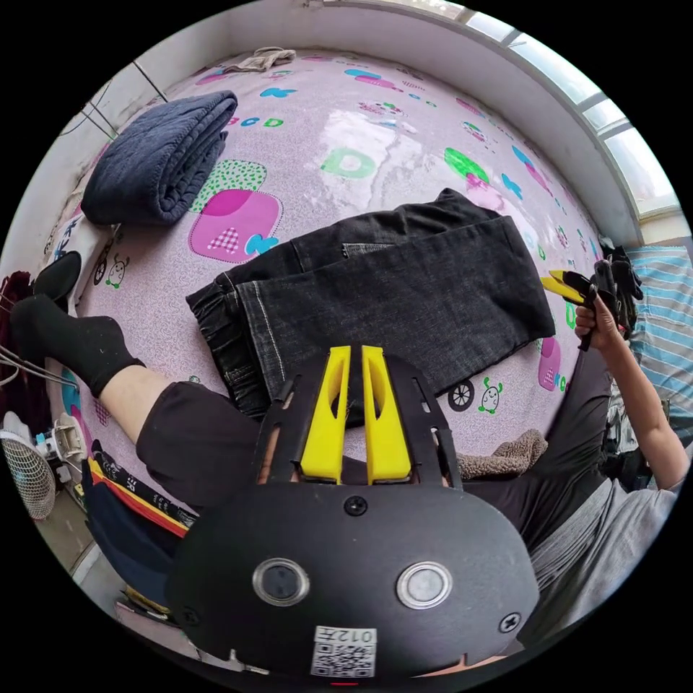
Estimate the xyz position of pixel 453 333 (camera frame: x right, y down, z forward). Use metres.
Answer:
(0.122, -0.022, 0.219)

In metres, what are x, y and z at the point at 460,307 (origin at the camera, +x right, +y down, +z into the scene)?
(0.134, -0.053, 0.220)

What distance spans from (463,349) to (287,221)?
10.27 inches

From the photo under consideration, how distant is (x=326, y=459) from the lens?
0.064 m

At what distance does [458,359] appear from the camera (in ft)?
0.723

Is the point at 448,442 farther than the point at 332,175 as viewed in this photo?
No

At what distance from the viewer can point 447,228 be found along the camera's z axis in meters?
0.223

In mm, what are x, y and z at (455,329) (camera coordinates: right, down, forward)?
(124, -26, 219)

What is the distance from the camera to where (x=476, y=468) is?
19.9cm

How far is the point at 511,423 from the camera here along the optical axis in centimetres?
26.5

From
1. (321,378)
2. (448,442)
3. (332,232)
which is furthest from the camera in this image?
(332,232)

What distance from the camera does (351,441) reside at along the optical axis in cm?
21.7

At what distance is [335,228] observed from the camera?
0.664 feet

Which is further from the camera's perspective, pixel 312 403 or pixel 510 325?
pixel 510 325

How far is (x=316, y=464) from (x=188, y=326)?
223 mm

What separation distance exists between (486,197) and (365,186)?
0.249 meters

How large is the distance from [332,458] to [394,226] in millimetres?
248

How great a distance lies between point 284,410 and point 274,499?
3.8cm

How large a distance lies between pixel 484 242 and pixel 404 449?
305 mm

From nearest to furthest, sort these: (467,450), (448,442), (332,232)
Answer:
(448,442) → (332,232) → (467,450)

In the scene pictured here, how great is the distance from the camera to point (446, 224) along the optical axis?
0.740ft

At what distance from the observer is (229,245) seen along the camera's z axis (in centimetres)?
19.5
